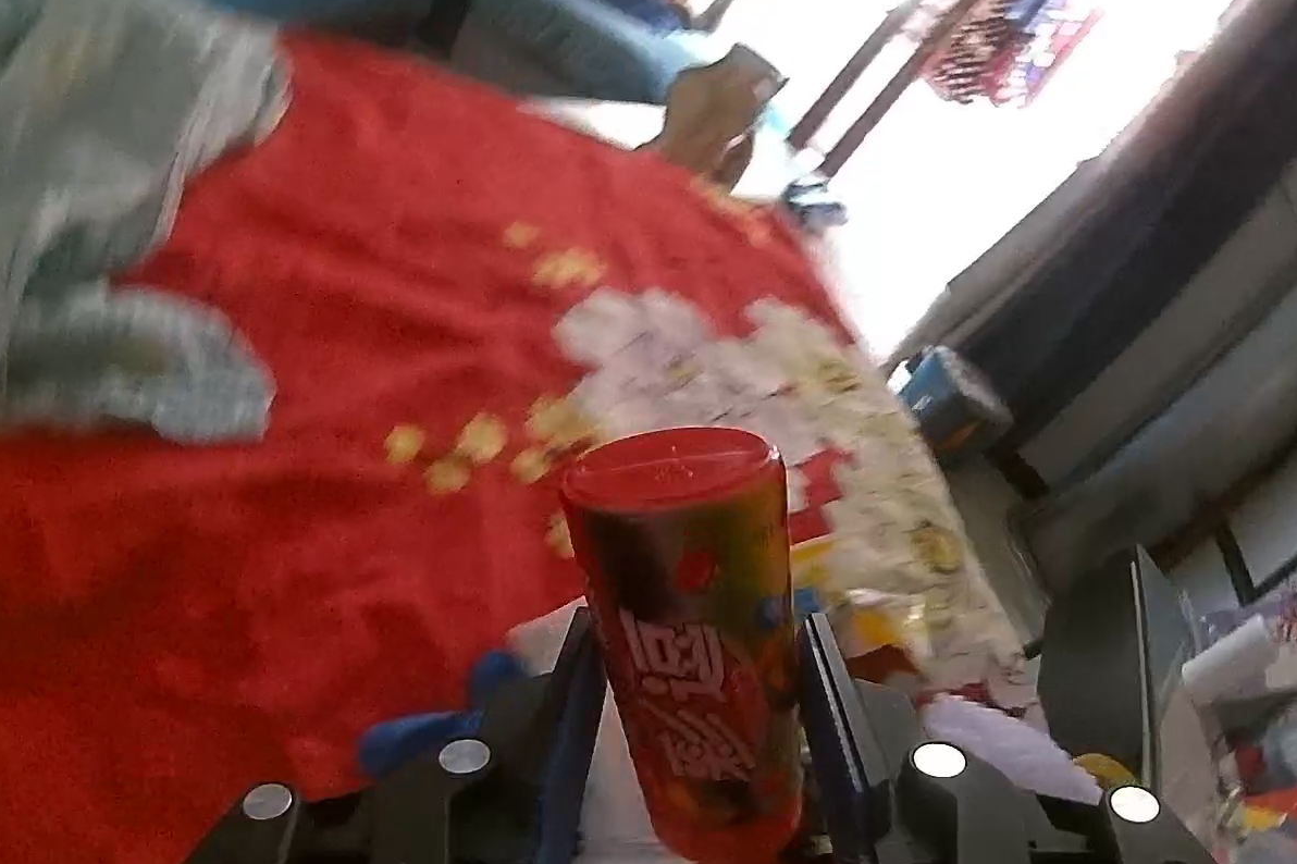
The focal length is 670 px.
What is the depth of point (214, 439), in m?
0.185
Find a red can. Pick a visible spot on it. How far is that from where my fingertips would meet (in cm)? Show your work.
Where the fingertips would meet: pixel (701, 640), depth: about 13.1 cm
Red can: pixel (674, 515), depth: about 8.8 cm
Forward = object depth - fingertip depth = 8.8 - 13.1 = -4.3 cm
Right of the fingertips: about -0.4 cm
Down from the fingertips: about -2.8 cm
Total distance = sqrt(forward^2 + right^2 + down^2) = sqrt((-4.3)^2 + (-0.4)^2 + (-2.8)^2) = 5.1 cm
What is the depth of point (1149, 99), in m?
1.444
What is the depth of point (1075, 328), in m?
1.823
